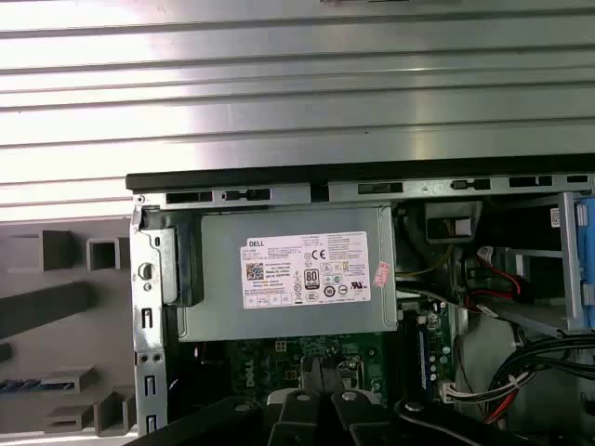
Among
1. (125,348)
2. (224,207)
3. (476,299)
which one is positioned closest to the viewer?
(224,207)

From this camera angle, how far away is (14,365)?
364 mm

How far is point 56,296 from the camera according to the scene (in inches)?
12.67

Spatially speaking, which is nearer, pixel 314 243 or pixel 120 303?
pixel 314 243

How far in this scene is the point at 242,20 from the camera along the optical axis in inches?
15.14

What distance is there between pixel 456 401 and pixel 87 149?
1.438 ft

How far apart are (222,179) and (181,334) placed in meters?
0.10

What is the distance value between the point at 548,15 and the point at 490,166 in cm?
30.7

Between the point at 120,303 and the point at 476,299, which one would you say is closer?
the point at 476,299

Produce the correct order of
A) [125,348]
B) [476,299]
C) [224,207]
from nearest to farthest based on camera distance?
1. [224,207]
2. [476,299]
3. [125,348]

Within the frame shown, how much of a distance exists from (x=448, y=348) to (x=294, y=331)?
21.0cm

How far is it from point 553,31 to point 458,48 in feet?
0.35

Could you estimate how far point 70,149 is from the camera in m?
0.38

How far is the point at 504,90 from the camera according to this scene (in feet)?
1.28

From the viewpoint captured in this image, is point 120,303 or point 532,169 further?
point 120,303

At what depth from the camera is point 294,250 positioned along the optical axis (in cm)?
22.4

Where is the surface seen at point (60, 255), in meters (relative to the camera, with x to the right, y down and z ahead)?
(-0.229, 0.026, 0.355)

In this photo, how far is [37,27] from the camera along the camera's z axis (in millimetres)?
380

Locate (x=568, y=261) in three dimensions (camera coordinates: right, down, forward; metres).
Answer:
(0.166, 0.020, 0.221)

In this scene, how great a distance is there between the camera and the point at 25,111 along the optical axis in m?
0.38

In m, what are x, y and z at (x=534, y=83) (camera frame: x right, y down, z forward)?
(0.256, -0.156, 0.391)

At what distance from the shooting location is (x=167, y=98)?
38.0 cm

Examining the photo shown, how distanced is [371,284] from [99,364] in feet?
0.99
